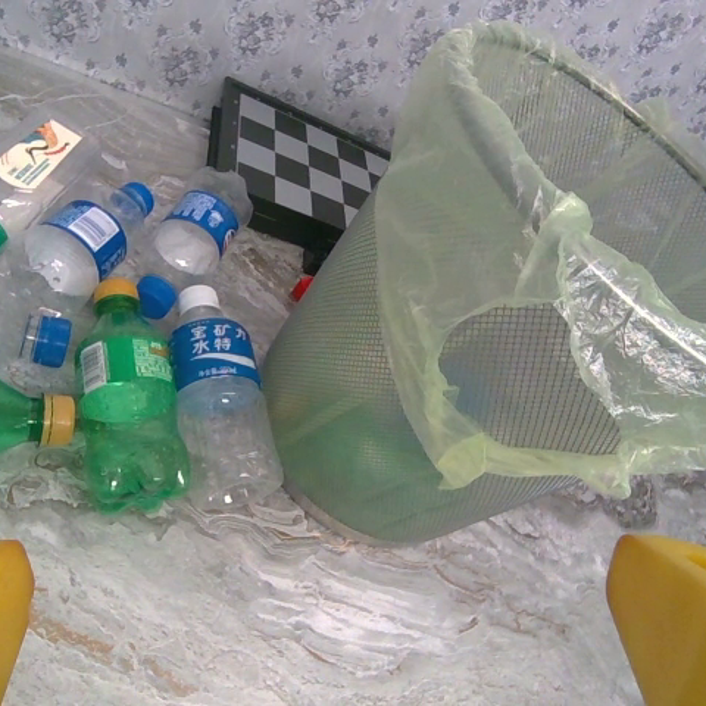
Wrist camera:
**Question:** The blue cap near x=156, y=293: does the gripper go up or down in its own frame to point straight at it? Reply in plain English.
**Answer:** To aim directly at the blue cap near x=156, y=293, the end effector must shift, in its own frame, down.

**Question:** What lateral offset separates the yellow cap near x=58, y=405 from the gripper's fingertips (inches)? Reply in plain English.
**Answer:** Measured left/right from the fingertips, the yellow cap near x=58, y=405 sits 5.9 in to the left.

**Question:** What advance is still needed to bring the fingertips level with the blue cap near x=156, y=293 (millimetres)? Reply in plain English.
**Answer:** The approach depth from the fingertips to the blue cap near x=156, y=293 is about 331 mm.

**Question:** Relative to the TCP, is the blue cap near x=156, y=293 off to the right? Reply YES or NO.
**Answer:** NO

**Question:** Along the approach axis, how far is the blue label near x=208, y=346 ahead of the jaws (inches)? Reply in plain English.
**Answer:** The blue label near x=208, y=346 lies ahead of the gripper tips, along the gripper axis, by 11.2 in.

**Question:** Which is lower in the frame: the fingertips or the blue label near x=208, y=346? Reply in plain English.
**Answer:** In the frame, the fingertips appear lower than the blue label near x=208, y=346.

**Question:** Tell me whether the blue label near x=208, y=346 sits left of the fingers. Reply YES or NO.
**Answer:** YES

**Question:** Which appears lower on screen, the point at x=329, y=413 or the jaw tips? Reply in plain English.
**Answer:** The jaw tips are lower in the image.

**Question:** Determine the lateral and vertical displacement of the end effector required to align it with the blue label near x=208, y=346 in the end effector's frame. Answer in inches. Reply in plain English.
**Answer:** The alignment correction needed for the blue label near x=208, y=346 in the gripper's frame is 2.9 in to the left and 3.6 in down.

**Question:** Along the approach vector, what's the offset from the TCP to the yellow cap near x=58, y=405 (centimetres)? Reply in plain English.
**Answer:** Looking down the gripper's axis, the fingertips are behind the yellow cap near x=58, y=405 by 21.9 cm.

